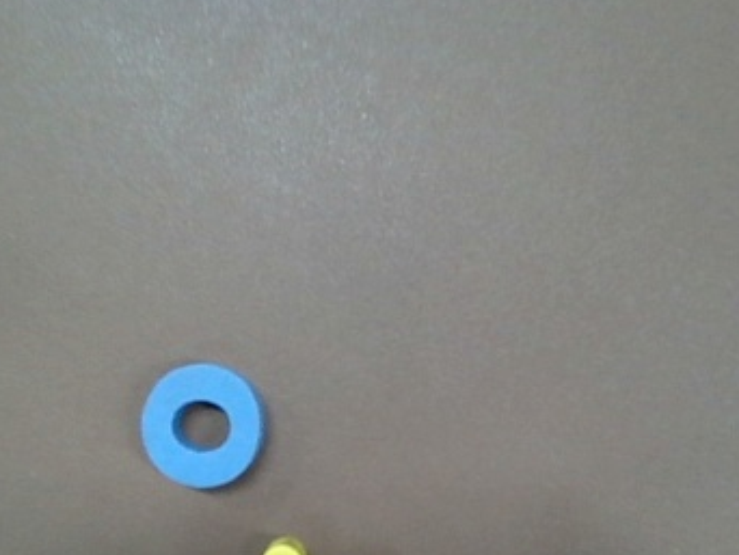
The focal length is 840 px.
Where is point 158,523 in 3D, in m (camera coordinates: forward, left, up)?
(0.172, 0.045, -0.052)

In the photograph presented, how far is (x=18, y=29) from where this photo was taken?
0.18 meters

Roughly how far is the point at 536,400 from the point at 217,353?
0.07 m

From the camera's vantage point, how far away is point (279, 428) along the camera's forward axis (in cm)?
17.3

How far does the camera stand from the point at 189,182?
17.8 centimetres

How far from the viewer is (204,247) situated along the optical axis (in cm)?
17.7

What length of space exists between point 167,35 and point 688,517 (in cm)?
14.7

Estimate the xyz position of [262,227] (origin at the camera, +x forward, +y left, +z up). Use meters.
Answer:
(0.177, 0.023, 0.010)

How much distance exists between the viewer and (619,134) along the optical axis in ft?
0.58

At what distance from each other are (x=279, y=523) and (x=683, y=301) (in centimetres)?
9.5

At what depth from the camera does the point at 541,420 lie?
0.17 metres

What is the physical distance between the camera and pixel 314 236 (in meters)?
0.18

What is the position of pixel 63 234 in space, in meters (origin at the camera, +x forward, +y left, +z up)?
(0.178, 0.065, 0.009)

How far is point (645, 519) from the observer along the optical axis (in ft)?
0.55

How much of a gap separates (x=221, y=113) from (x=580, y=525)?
114 millimetres

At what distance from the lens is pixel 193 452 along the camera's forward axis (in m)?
0.16

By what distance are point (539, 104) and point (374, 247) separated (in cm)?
4.4

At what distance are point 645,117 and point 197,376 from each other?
0.343 feet
